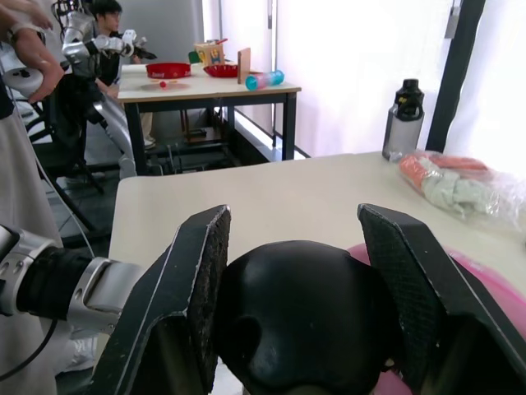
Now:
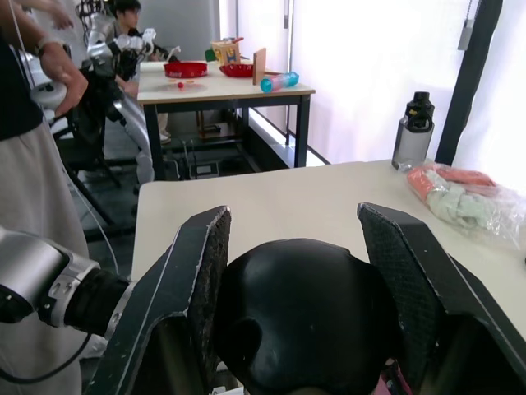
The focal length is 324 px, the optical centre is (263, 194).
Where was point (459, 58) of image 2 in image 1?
[445, 48]
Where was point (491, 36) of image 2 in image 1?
[478, 23]
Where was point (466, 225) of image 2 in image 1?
[463, 210]
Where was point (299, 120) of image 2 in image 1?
[286, 119]
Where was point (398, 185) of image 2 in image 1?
[390, 174]
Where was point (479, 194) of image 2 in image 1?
[475, 179]
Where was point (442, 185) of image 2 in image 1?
[436, 171]
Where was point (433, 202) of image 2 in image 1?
[428, 189]
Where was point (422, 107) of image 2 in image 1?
[411, 94]
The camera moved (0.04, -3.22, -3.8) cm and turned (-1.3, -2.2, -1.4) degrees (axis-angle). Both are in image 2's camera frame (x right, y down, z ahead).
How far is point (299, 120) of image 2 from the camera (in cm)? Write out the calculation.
Match in image 1: (286, 119)
Lens distortion: small
With the camera's turn undone = (286, 119) rotated by (1.3, 2.2, 1.4) degrees = (301, 112)
Parallax in y = 112 - 120 = -8 px, too small to triangulate
Depth by eye ≈ 157.9 cm
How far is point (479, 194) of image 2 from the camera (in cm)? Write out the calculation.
Match in image 1: (475, 179)
Lens distortion: small
With the camera's turn undone = (475, 179) rotated by (1.3, 2.2, 1.4) degrees = (494, 177)
Parallax in y = 177 - 194 = -17 px
Pixels from centre = 177 - 194 = -17 px
Depth = (focal length × move down - pixels from centre × move ahead) / parallax = (324 × (-3.22) - (-17) × (-3.8)) / (-17) = (-1043.28 - 64.6) / (-17) = -1107.88 / (-17) = 65.2 cm
